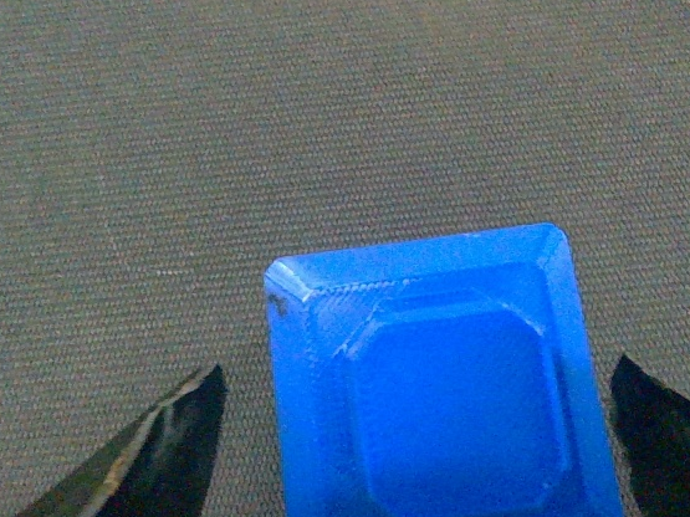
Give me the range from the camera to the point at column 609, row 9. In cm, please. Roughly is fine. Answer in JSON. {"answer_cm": 15}
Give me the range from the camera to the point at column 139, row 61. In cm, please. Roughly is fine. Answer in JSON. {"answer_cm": 16}
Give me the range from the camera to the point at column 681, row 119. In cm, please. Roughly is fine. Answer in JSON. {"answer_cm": 14}
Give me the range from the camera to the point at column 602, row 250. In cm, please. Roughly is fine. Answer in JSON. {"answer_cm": 13}
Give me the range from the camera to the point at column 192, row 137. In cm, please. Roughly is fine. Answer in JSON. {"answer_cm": 15}
